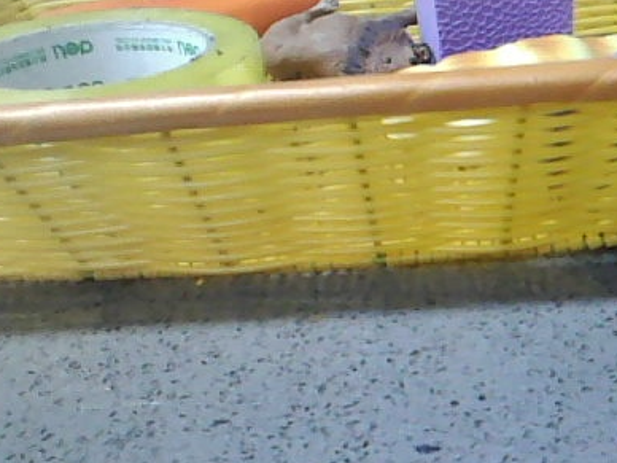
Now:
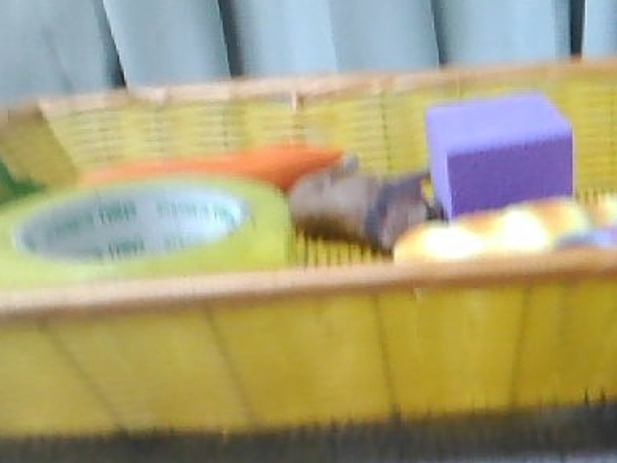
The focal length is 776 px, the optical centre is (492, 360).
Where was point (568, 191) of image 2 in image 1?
[567, 30]
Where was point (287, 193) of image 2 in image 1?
[260, 34]
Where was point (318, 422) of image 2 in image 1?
[298, 266]
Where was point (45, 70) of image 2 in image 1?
out of view
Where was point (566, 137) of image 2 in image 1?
out of view
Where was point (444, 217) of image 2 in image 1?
[431, 60]
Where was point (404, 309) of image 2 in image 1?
[386, 128]
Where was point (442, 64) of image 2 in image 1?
out of view
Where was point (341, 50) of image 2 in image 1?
out of view
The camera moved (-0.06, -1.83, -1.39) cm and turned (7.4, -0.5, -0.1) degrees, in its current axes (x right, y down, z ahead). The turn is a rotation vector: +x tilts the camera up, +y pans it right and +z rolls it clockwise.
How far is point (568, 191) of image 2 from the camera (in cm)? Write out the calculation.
Match in image 1: (567, 30)
Lens distortion: small
With the camera's turn undone = (567, 30) rotated by (-7.4, 0.5, 0.1) degrees = (571, 143)
Parallax in y = 143 − 191 = -48 px
Pixels from centre = 143 − 360 = -217 px
Depth = (focal length × move down − pixels from centre × move ahead) ÷ parallax = (776 × (-1.83) − (-217) × (-1.39)) ÷ (-48) = (-1420.08 − 301.63) ÷ (-48) = -1721.71 ÷ (-48) = 35.9 cm
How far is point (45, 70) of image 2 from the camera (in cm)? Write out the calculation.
Match in image 1: out of view, so can't triangulate
Depth ≈ 57.4 cm
